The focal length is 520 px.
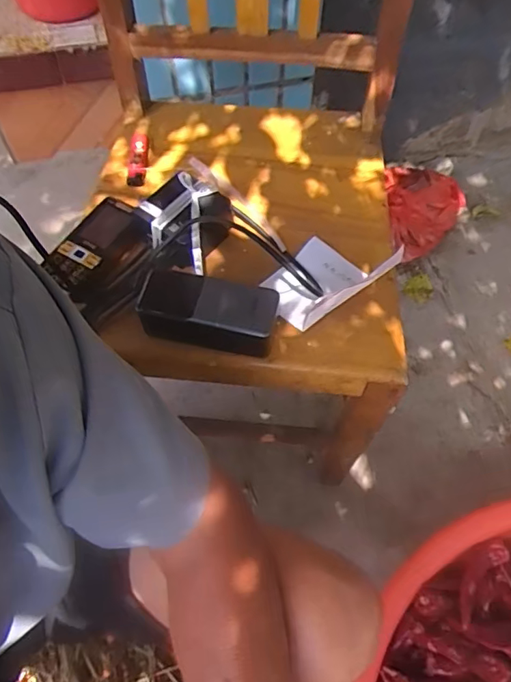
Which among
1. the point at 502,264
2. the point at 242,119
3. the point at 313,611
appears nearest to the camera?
the point at 313,611

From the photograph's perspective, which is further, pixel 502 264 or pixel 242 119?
pixel 502 264

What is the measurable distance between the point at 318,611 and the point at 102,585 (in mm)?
186

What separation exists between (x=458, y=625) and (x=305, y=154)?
57.8 centimetres

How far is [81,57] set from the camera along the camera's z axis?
39.09 inches

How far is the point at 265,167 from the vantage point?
636 mm

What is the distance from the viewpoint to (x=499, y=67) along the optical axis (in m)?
1.042

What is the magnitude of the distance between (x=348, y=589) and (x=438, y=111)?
1054 millimetres

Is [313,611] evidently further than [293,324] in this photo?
No

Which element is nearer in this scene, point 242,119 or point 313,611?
point 313,611

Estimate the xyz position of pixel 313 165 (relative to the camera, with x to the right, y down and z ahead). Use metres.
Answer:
(0.071, -0.216, 0.634)

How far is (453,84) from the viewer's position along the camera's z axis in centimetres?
106.1

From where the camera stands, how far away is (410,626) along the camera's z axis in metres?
0.586

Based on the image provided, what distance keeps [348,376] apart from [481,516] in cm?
28.2

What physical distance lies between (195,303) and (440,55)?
83.9 cm

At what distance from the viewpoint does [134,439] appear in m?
0.291

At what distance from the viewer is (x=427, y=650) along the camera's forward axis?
58.2 cm

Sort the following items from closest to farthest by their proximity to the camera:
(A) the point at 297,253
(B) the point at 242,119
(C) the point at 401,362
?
1. (C) the point at 401,362
2. (A) the point at 297,253
3. (B) the point at 242,119

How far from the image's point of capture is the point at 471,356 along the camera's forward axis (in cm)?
97.0

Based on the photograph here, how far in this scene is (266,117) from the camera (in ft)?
2.207

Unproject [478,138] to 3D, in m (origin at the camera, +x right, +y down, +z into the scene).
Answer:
(0.507, -0.460, 1.173)

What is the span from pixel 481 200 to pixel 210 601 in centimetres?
106.4

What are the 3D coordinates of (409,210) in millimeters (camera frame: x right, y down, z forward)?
(308, -261, 1031)
